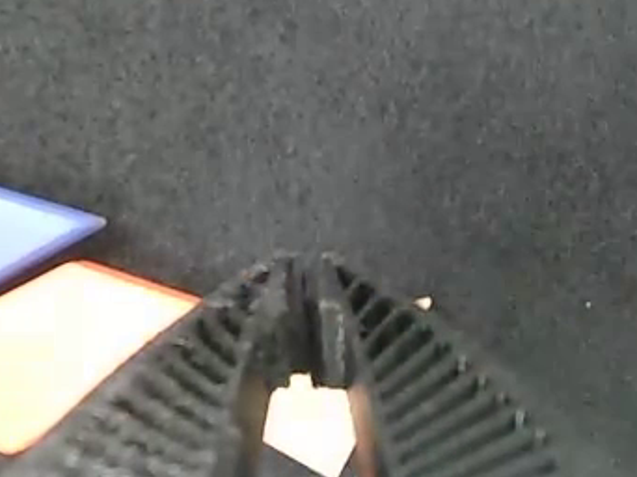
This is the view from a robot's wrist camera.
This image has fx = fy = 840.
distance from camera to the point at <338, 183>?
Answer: I'd say 15.5 cm.
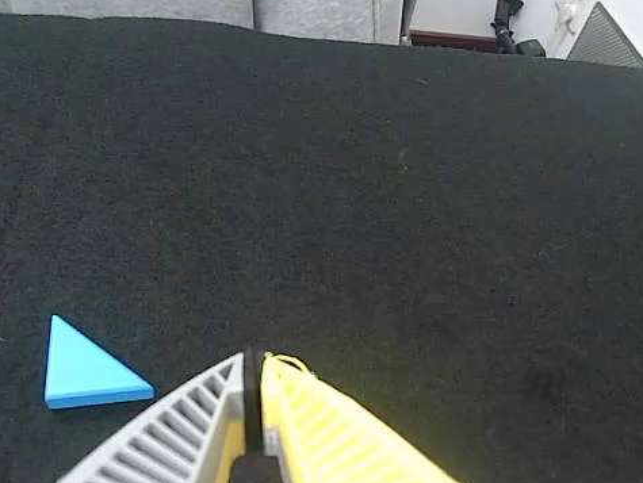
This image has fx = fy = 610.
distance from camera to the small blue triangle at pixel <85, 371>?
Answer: I'd say 19.8 cm.
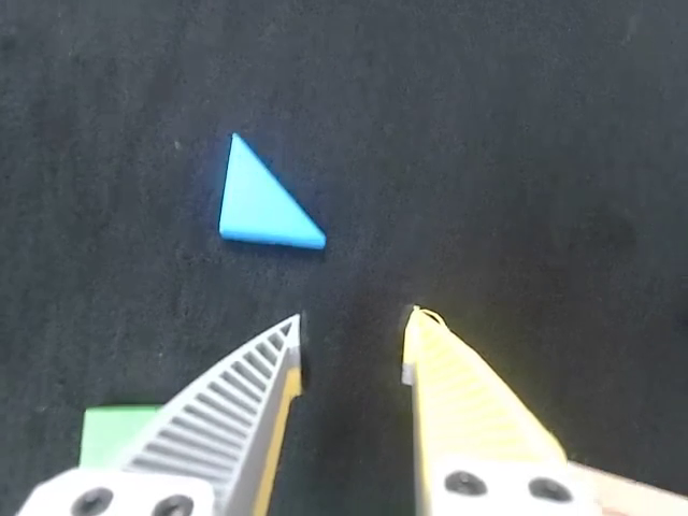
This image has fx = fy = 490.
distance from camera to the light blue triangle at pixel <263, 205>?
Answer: I'd say 15.8 cm.
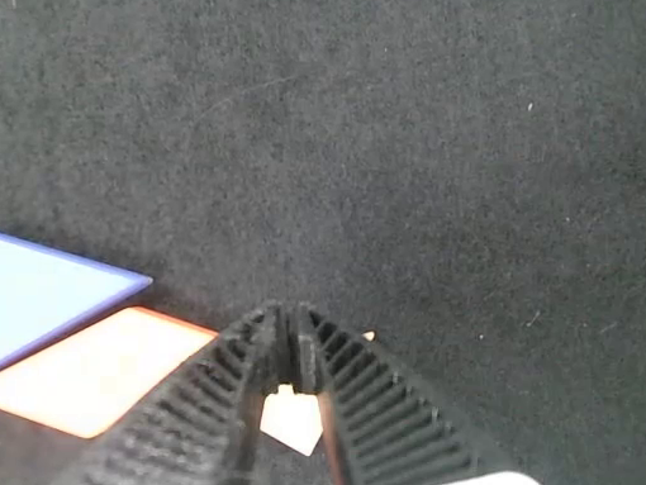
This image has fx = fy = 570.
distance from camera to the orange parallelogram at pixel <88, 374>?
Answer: I'd say 14.9 cm.
